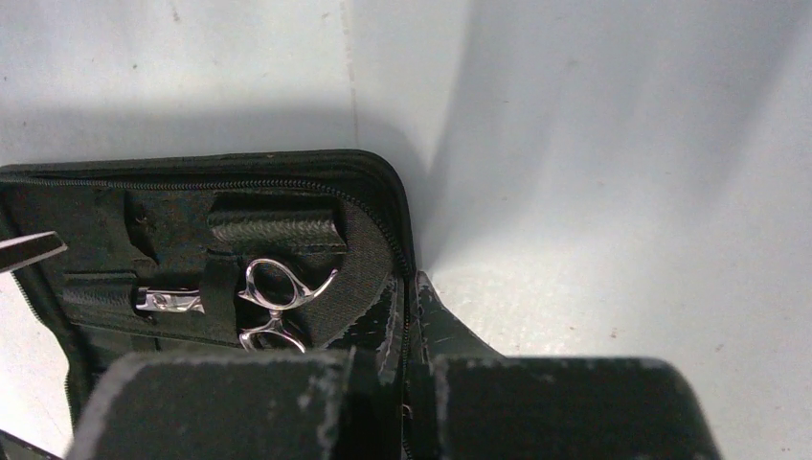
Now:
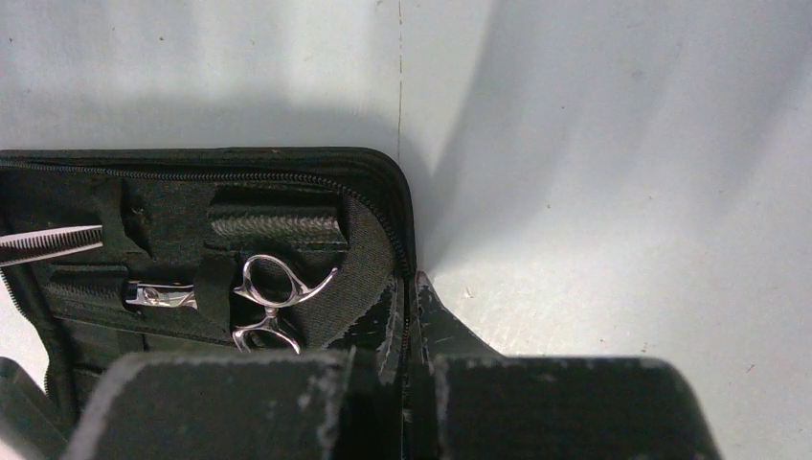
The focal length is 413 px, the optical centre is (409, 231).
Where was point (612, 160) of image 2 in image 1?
[596, 155]
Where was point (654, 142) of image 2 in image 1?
[636, 136]
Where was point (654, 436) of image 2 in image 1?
on the gripper
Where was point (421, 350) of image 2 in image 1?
on the gripper
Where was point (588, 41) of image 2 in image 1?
[566, 41]
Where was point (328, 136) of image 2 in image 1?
[325, 141]
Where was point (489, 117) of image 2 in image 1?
[475, 117]
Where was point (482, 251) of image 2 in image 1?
[474, 248]
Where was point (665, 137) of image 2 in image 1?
[647, 131]
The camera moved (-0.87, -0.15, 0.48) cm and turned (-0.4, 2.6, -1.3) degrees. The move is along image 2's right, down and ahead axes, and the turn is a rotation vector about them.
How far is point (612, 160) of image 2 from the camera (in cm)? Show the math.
Match in image 1: (596, 155)
Lens distortion: small
Without the rotation = (596, 155) rotated by (0.4, -2.6, 1.3) degrees = (576, 157)
Parallax in x = 576 − 612 = -36 px
Pixels from centre = 576 − 409 = 167 px
Depth = (focal length × move right − pixels from centre × move ahead) / parallax = (413 × (-0.87) − 167 × 0.48) / (-36) = (-359.31 − 80.16) / (-36) = -439.47 / (-36) = 12.2 cm
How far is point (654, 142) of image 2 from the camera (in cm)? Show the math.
Match in image 1: (636, 136)
Lens distortion: small
Without the rotation = (636, 136) rotated by (0.4, -2.6, 1.3) degrees = (615, 140)
Parallax in x = 615 − 654 = -39 px
Pixels from centre = 615 − 409 = 206 px
Depth = (focal length × move right − pixels from centre × move ahead) / parallax = (413 × (-0.87) − 206 × 0.48) / (-39) = (-359.31 − 98.88) / (-39) = -458.19 / (-39) = 11.7 cm
